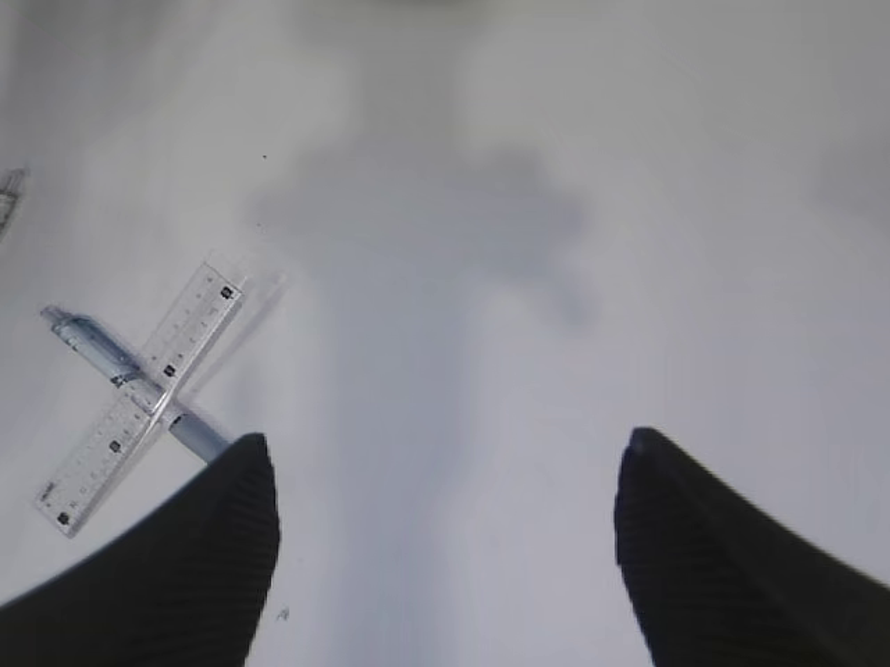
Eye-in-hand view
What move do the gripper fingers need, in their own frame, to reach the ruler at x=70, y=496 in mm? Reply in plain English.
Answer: 189 mm to the left, 163 mm down and 188 mm forward to reach the ruler at x=70, y=496.
